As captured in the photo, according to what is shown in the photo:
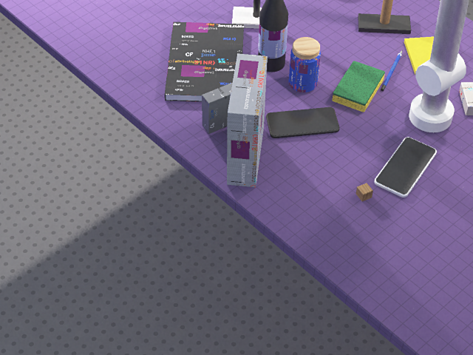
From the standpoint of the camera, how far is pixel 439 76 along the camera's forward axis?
1887mm

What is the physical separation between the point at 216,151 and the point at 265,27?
0.287 metres

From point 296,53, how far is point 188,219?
0.893 meters

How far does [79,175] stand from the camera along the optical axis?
2.869m

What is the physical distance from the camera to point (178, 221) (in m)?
2.762

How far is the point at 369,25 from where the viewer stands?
2198 millimetres

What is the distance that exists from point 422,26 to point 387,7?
0.110m

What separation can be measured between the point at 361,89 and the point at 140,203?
3.166 ft

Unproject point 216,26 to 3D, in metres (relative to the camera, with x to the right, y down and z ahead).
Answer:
(-0.044, -0.336, 2.183)

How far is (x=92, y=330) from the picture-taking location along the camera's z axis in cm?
252.5

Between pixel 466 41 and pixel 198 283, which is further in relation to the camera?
pixel 198 283

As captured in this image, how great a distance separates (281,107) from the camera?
204.5 cm

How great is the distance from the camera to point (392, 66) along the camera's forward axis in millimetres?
2122

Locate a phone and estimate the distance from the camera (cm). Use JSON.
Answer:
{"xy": [302, 122], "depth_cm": 200.7}

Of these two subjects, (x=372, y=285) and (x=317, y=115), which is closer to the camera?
(x=372, y=285)

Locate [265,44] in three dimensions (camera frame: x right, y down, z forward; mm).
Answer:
(62, -282, 2061)

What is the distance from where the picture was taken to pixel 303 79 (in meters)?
2.039

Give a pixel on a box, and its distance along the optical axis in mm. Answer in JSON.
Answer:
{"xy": [216, 108], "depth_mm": 1948}
